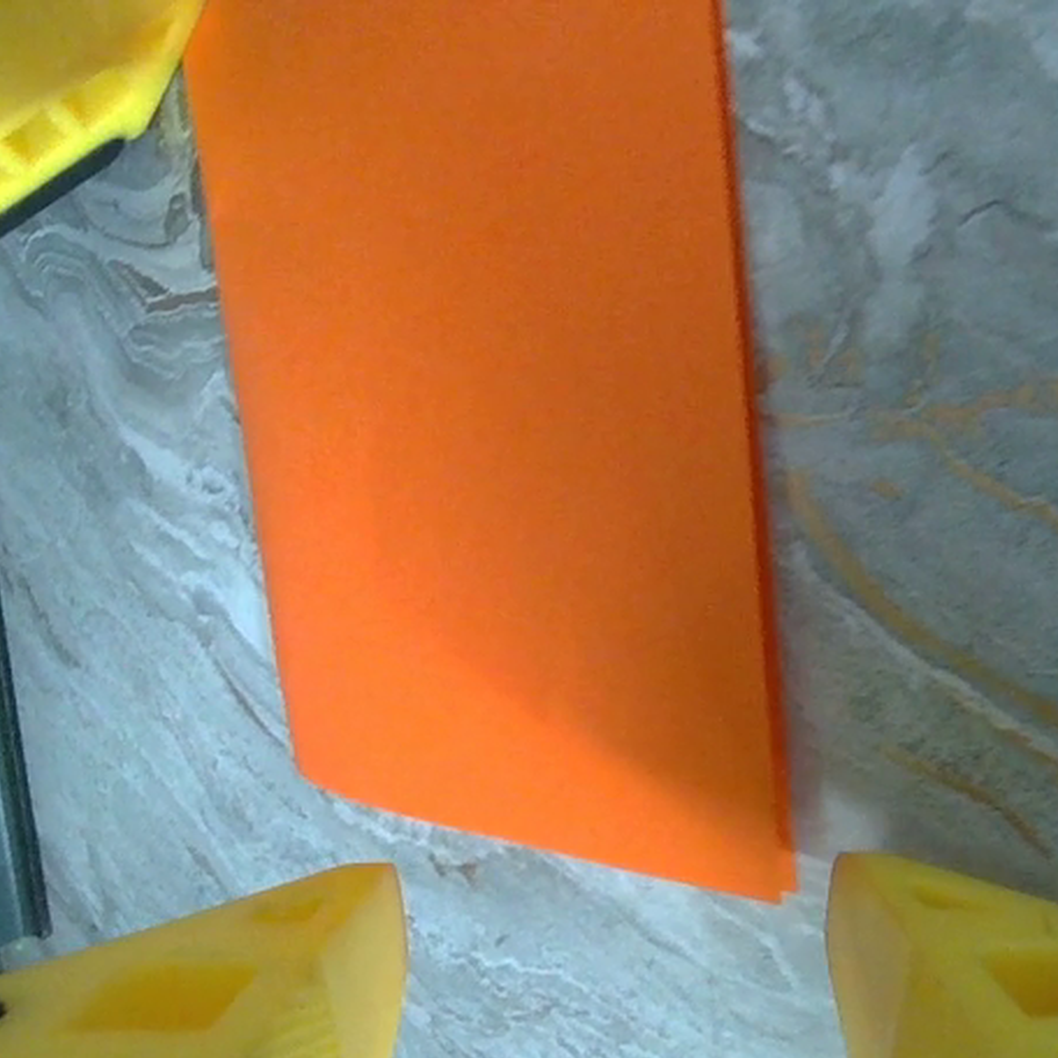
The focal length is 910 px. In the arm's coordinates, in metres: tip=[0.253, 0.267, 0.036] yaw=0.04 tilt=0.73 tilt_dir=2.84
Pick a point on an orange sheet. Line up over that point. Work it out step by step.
Orange sheet: at (474, 214)
Spot straight below the gripper: (714, 832)
Offset right in the image ≈ -0.034 m
Offset up in the image ≈ 0.072 m
Image right, in the arm's axes = (cos(yaw), sin(yaw)) = (cos(0.04), sin(0.04)) = (0.999, 0.040)
Image up, in the arm's axes = (-sin(yaw), cos(yaw)) = (-0.040, 0.999)
Move = offset right × image right + offset up × image up = -0.034 × (0.999, 0.040) + 0.072 × (-0.040, 0.999) = (-0.037, 0.071) m
New position = tip + move = (0.253, 0.267) + (-0.037, 0.071) = (0.216, 0.338) m
Distance to move = √((-0.037)² + 0.071²) = 0.080 m
Lined up to begin with (within 0.02 m)? 0.080 ≥ 0.02, so no
